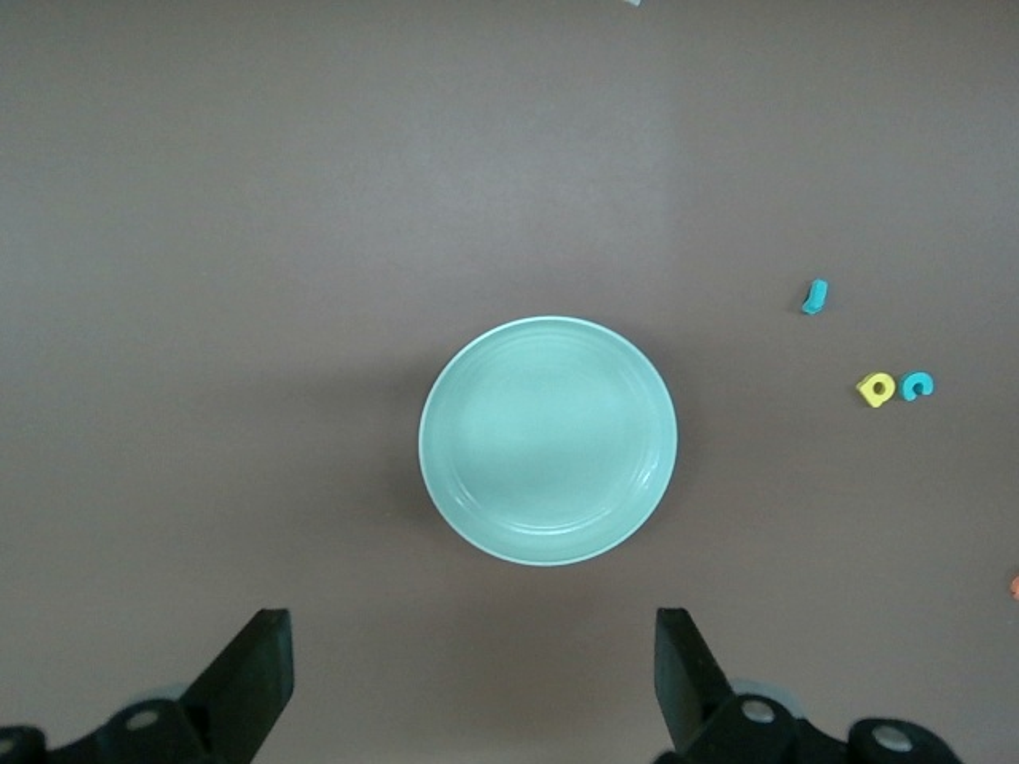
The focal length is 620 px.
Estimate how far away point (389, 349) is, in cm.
47.5
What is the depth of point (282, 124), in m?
0.441
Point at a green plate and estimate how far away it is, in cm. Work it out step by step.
Position in the image: (550, 436)
Opposite edges: (419, 440), (677, 440)
Size in pixels = 677 - 419 = 258 px
True size: about 19.6 cm
Distance = focal length * true size / size in pixels = 620 * 19.6 / 258 = 47.1 cm
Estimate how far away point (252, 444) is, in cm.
48.4
